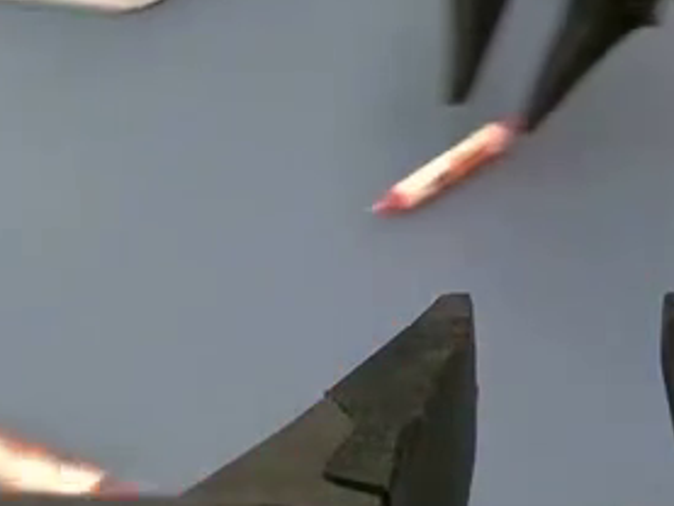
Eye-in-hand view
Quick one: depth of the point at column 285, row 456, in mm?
About 67 millimeters.

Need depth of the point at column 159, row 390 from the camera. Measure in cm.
About 31.2 centimeters.

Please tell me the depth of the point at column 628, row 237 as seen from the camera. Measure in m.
About 0.328 meters.

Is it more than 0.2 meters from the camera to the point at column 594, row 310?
Yes.

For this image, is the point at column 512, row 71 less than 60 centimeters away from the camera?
Yes.

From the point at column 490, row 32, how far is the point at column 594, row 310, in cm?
About 14.0 centimeters.

